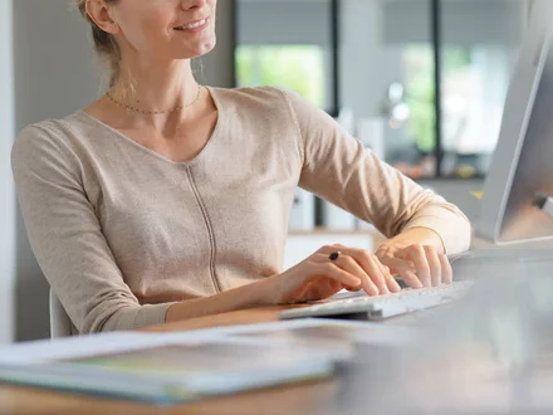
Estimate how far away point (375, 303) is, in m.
0.949
